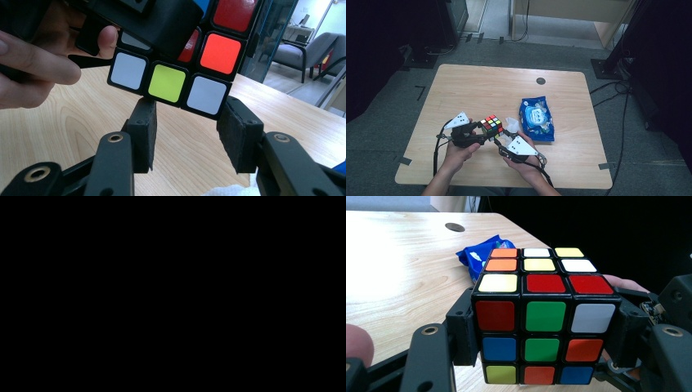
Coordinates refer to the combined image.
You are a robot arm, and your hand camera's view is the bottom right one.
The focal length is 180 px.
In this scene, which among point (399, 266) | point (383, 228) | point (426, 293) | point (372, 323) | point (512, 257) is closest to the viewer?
point (512, 257)

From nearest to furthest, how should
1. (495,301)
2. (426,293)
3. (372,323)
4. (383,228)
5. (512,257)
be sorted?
(495,301)
(512,257)
(372,323)
(426,293)
(383,228)

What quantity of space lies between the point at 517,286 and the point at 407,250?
0.325m

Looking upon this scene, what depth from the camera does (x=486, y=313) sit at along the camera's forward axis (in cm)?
7.7

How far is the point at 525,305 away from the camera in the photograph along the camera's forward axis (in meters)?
0.074

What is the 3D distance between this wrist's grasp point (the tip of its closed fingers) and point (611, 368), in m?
0.075

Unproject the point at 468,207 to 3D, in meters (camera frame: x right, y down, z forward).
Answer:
(-0.534, -0.920, 1.885)

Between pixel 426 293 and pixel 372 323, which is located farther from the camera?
pixel 426 293

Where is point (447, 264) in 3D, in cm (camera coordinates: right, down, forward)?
(-13.3, -5.4, 33.0)

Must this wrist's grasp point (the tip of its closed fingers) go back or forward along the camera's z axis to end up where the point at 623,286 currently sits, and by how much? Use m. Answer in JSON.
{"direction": "forward", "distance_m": 0.091}

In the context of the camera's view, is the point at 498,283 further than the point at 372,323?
No

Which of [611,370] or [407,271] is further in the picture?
[407,271]

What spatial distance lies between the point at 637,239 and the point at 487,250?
0.856 m

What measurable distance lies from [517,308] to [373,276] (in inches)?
10.81

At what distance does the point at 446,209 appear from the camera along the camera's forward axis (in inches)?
75.19

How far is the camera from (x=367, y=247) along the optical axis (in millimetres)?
291

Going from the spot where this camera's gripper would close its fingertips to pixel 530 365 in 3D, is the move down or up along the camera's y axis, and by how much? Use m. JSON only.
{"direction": "down", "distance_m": 0.035}

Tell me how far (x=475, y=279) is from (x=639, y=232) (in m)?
0.904

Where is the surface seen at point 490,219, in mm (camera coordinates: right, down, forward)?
(-95, -246, 583)

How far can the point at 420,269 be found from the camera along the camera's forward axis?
0.295 metres

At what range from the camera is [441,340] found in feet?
0.214

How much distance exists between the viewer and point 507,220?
63.1 centimetres

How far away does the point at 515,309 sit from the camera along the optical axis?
7.5 cm

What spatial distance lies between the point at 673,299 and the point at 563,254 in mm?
111

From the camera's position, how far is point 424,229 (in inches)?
15.45

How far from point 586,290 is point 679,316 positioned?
121mm

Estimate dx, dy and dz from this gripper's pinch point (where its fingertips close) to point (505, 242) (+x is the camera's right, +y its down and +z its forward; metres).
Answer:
(-0.037, -0.107, 0.253)
